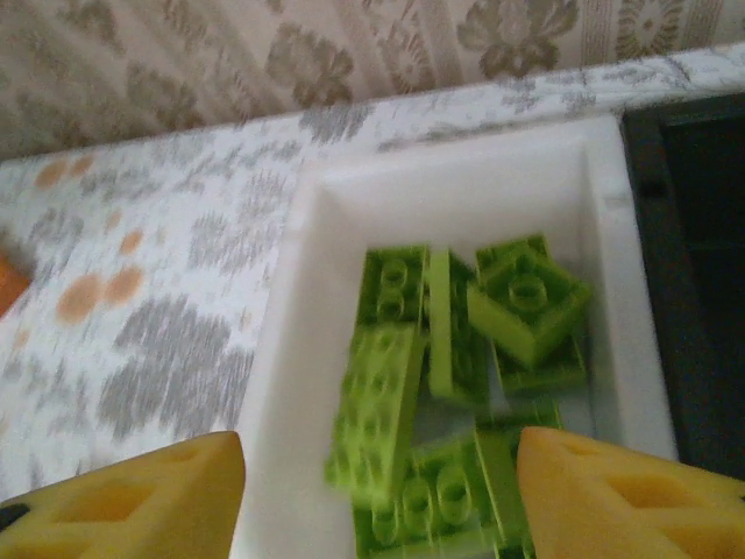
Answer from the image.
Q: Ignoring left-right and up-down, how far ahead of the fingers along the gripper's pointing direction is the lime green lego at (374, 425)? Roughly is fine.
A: 6 cm
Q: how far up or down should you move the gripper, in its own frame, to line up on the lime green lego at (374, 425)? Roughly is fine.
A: 5 cm down
